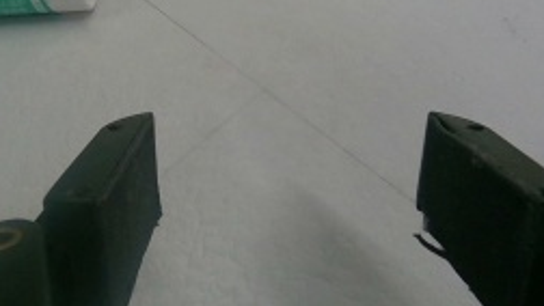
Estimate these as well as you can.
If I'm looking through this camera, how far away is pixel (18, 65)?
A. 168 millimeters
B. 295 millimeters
A
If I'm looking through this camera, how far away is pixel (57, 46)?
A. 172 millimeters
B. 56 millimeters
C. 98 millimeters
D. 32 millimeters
A
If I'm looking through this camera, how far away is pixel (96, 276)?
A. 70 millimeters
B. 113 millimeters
A
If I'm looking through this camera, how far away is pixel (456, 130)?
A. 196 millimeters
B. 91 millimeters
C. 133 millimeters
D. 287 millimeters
B
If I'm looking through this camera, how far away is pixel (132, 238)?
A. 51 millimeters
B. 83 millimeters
B
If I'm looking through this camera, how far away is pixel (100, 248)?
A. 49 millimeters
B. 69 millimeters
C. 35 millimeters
B
